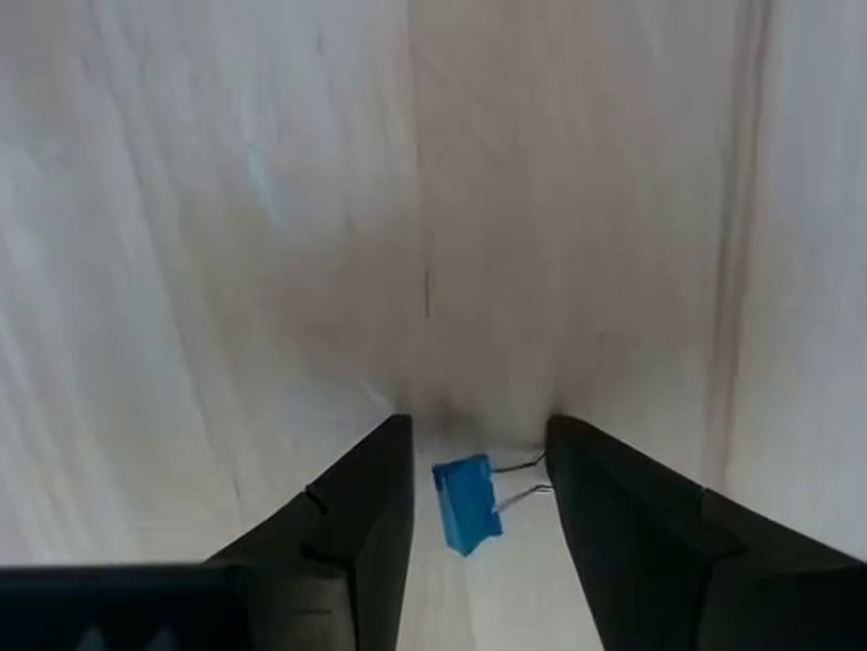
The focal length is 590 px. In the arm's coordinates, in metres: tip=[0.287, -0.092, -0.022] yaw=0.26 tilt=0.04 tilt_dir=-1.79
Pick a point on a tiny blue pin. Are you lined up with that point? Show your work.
Tiny blue pin: pixel (463, 478)
Spot straight below the gripper: (479, 433)
Offset right in the picture ≈ -0.003 m
Offset up in the picture ≈ -0.004 m
Picture right, in the arm's axes = (cos(yaw), sin(yaw)) = (cos(0.26), sin(0.26)) = (0.966, 0.257)
Picture up, in the arm's axes = (-sin(yaw), cos(yaw)) = (-0.257, 0.966)
Move = offset right · picture right + offset up · picture up = -0.003 · (0.966, 0.257) + (-0.004) · (-0.257, 0.966) = (-0.002, -0.005) m
Goal = tip + move = (0.287, -0.092) + (-0.002, -0.005) = (0.285, -0.097) m
Distance to move = √((-0.002)² + (-0.005)²) = 0.005 m
Lined up (within 0.02 m)? 0.005 < 0.02, so yes
